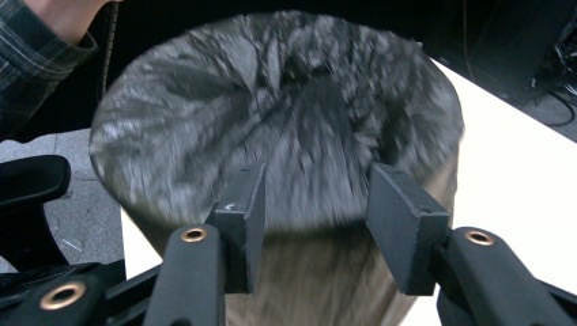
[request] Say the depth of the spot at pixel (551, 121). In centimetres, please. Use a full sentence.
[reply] The z-distance from the camera to the spot at pixel (551, 121) is 152 cm.
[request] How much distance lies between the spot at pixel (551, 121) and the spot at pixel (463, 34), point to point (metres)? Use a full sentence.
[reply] In the real scene, the spot at pixel (551, 121) and the spot at pixel (463, 34) are separated by 0.65 m, point to point.
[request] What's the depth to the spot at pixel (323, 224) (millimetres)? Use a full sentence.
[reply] In this image, the depth of the spot at pixel (323, 224) is roughly 124 mm.
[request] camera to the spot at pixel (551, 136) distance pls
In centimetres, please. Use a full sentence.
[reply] The camera is separated from the spot at pixel (551, 136) by 42 cm.
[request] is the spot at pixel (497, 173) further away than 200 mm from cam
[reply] Yes.
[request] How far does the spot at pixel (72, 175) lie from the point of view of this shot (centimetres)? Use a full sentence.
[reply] The spot at pixel (72, 175) appears at a camera distance of 130 cm.
